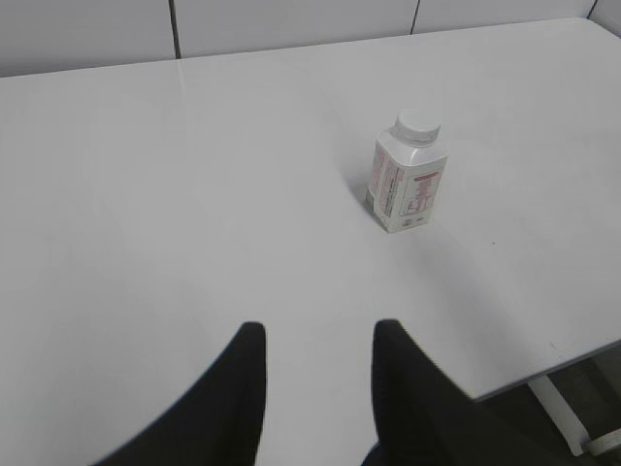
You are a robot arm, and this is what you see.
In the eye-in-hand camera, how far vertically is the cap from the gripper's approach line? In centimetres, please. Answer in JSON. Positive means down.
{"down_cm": -0.7}
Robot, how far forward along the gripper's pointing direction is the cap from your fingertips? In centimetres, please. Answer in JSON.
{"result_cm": 28.5}
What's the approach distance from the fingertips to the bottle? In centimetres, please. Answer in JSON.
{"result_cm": 28.6}
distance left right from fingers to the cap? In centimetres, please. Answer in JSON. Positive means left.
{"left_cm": -8.0}
